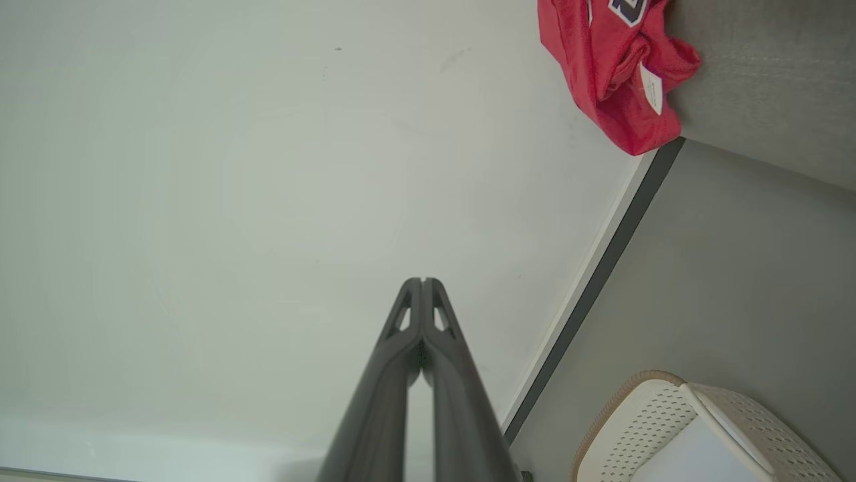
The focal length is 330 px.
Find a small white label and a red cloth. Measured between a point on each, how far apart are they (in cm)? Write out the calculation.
Small white label: at (652, 82), depth ≈ 21.4 cm
Red cloth: at (602, 49), depth ≈ 23.6 cm
Offset across the image ≈ 4.3 cm
Depth offset = 23.6 − 21.4 = 2.2 cm
Straight-line distance = √(offset across the image² + depth offset²) = √(4.3² + 2.2²) = 4.8 cm
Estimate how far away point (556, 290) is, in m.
0.703
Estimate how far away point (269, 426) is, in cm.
88.6
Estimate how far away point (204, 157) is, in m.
0.530
